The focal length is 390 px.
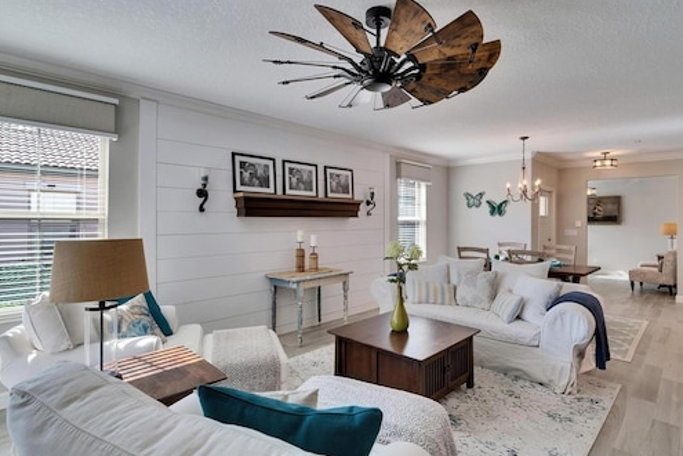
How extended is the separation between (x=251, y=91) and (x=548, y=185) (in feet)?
19.6

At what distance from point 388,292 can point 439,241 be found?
3.25 meters

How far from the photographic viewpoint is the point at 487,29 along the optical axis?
228 centimetres

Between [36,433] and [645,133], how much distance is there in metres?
6.27

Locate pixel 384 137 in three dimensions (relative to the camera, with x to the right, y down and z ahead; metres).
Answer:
(0.60, -1.26, 5.30)

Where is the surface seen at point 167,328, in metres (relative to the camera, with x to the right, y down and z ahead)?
(-1.32, 0.76, 3.03)

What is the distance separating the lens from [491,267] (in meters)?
4.47

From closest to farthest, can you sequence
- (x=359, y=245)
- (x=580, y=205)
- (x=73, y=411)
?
1. (x=73, y=411)
2. (x=359, y=245)
3. (x=580, y=205)

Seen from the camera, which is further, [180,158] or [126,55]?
[180,158]

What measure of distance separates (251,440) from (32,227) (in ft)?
10.2

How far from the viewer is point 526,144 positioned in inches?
225

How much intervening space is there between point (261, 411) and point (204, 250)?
3.16 m

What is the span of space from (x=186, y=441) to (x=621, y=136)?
6067 mm

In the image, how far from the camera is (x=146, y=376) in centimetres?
194

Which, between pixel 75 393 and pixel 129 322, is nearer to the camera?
pixel 75 393

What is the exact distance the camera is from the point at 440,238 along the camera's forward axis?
23.8 ft

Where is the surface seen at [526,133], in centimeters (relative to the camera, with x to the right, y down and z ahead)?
(241, -123, 490)

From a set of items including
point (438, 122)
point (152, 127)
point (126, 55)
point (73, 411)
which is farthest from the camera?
point (438, 122)

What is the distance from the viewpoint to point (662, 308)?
18.9 feet

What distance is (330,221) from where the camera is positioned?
17.0 ft

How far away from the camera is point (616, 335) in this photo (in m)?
4.47

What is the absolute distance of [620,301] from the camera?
6293 millimetres

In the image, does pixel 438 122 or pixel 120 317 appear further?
pixel 438 122
